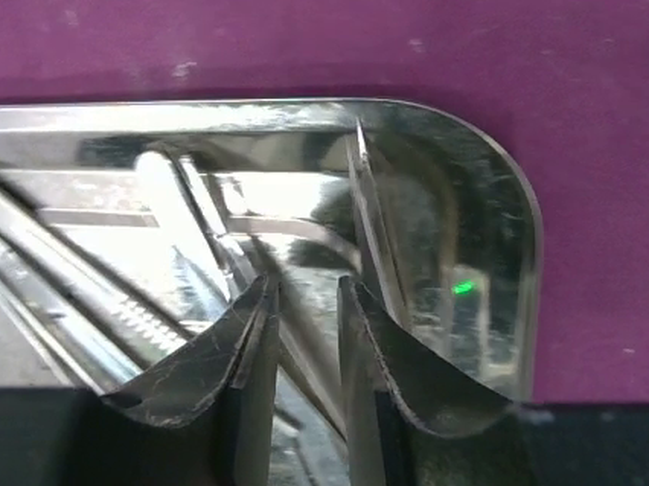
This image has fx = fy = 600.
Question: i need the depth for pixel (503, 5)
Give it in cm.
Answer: 12.0 centimetres

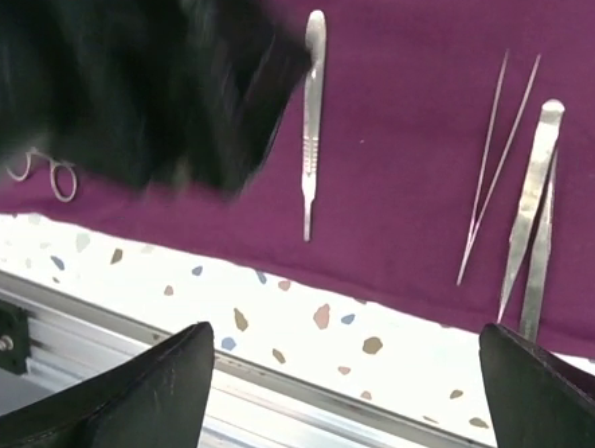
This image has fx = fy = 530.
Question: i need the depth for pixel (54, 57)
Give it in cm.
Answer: 13.4 centimetres

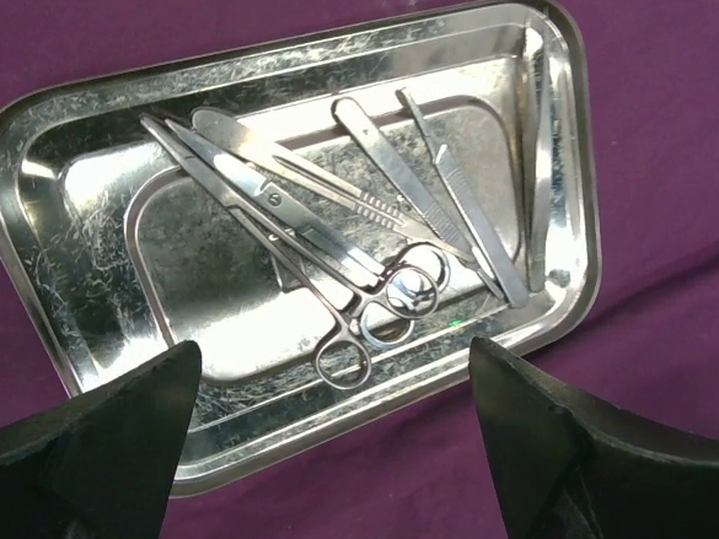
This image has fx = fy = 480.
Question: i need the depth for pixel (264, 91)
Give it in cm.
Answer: 18.4 centimetres

